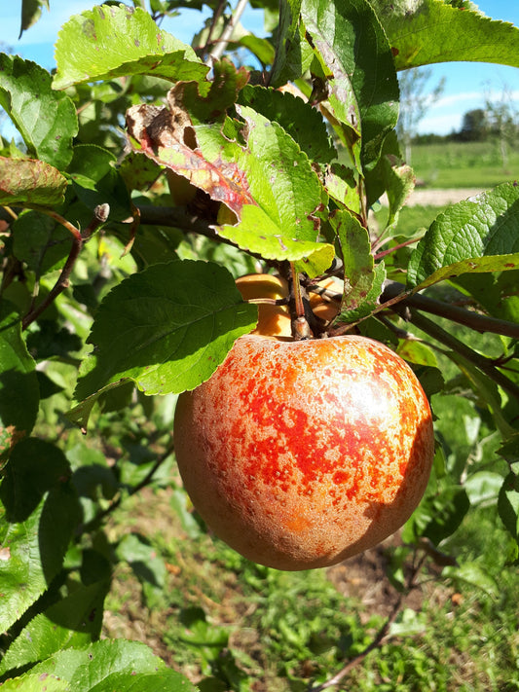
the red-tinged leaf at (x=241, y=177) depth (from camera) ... 28 centimetres
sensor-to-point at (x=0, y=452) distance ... 32 centimetres
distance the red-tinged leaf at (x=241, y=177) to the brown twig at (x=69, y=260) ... 7 centimetres
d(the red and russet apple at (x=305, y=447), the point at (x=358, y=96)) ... 12 centimetres
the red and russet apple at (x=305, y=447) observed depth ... 28 centimetres
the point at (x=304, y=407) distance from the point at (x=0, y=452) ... 11 centimetres
